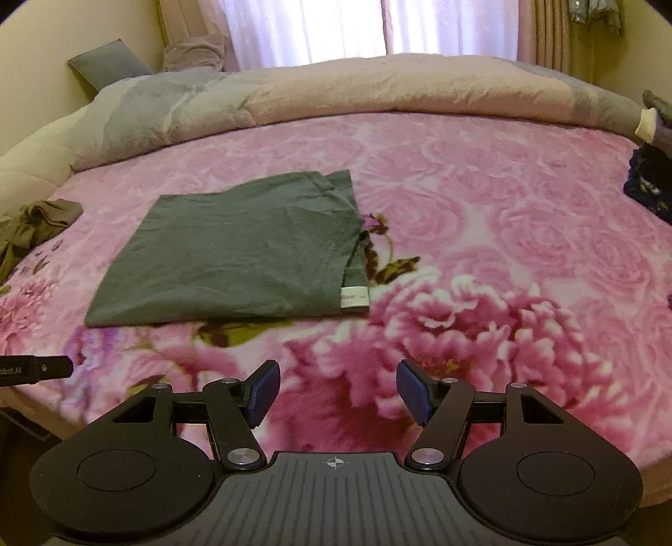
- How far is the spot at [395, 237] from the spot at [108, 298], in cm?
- roughly 32.0 centimeters
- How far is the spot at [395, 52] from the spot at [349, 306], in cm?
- roughly 179.2 centimeters
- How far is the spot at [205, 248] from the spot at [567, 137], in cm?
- roughly 78.8 centimeters
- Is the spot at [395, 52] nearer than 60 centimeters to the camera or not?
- no
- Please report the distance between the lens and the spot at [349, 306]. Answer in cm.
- Estimated at 23.9 centimeters.
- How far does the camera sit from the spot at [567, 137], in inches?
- Estimated at 20.6 inches.
